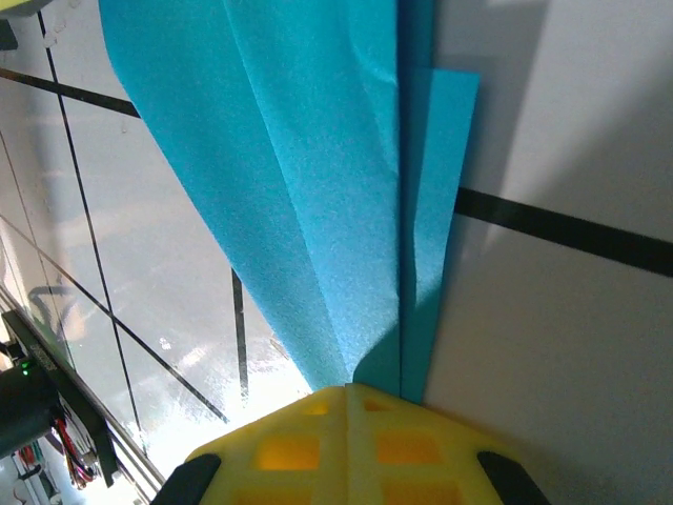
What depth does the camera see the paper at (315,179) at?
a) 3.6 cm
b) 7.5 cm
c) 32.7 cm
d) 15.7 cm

b

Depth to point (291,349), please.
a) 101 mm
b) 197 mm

a

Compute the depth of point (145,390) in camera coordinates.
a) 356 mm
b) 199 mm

b

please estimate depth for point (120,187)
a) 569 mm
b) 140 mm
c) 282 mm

b

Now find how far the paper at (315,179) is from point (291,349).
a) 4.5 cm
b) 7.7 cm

a

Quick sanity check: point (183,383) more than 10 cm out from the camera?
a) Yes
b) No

a

